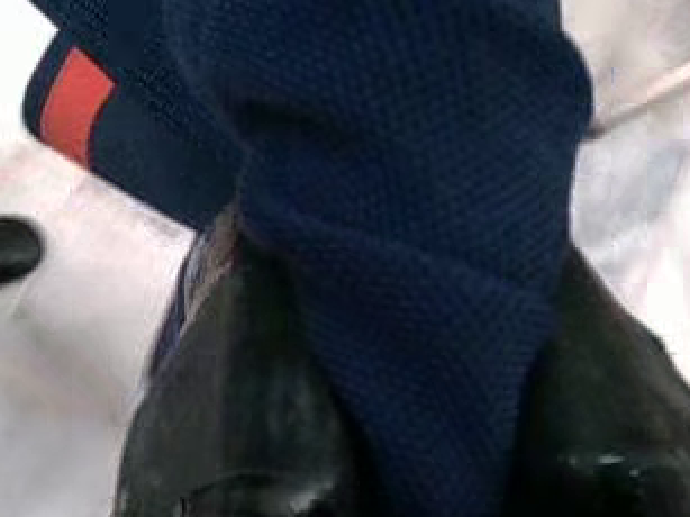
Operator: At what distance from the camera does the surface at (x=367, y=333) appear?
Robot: 5.8cm
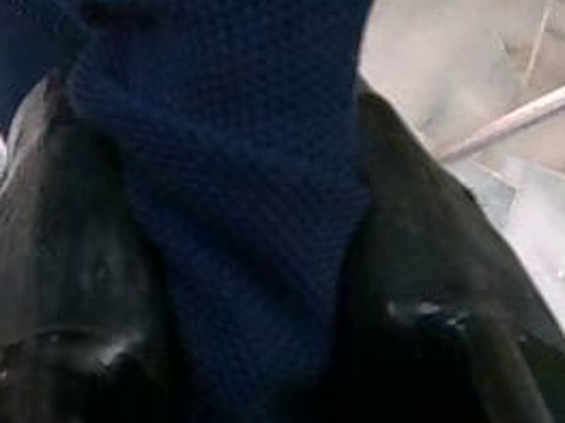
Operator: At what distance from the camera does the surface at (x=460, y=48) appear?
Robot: 111.9cm
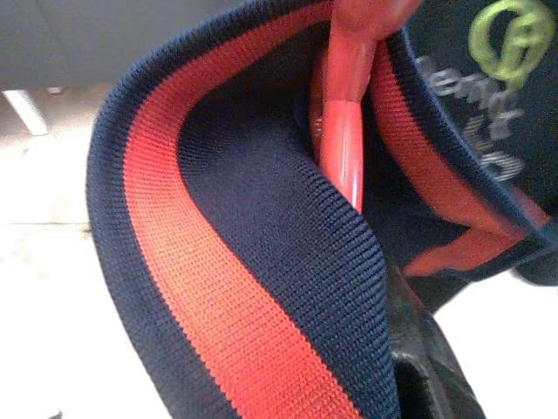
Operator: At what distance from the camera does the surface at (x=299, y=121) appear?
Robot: 9.0cm
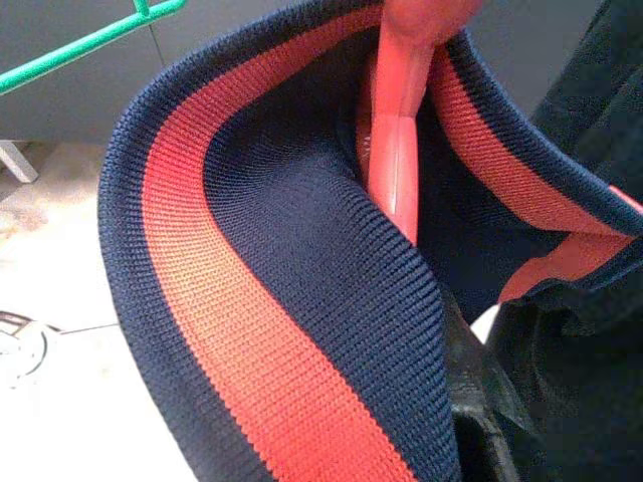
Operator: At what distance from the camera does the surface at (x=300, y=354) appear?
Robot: 6.1cm
